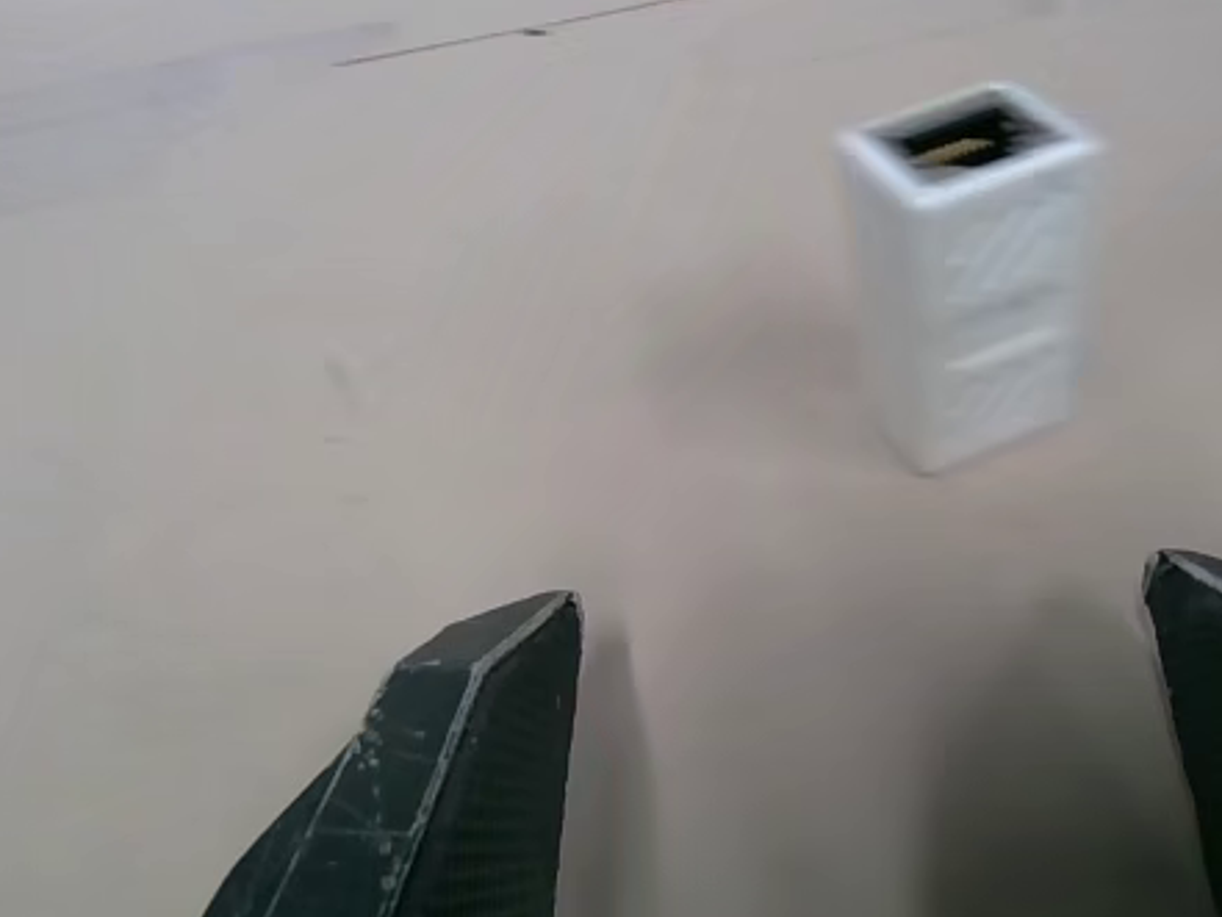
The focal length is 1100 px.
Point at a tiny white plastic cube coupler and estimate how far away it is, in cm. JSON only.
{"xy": [968, 187], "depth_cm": 10.2}
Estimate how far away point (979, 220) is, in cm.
10.4
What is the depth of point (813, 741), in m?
0.104
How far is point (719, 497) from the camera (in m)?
0.125
